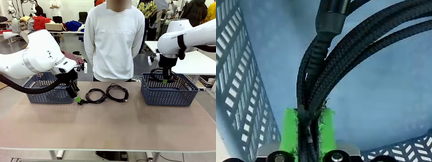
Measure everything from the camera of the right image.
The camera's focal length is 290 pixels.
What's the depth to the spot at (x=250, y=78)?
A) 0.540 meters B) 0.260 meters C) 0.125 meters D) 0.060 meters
B) 0.260 meters

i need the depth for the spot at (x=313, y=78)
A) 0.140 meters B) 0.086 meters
A) 0.140 meters

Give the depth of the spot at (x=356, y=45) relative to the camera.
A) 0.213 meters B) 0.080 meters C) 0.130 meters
C) 0.130 meters

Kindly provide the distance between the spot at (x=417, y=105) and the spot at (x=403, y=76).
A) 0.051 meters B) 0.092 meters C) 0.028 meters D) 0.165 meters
A) 0.051 meters

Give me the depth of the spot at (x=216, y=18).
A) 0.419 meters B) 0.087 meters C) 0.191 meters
C) 0.191 meters

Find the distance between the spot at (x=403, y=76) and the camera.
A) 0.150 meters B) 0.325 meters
B) 0.325 meters

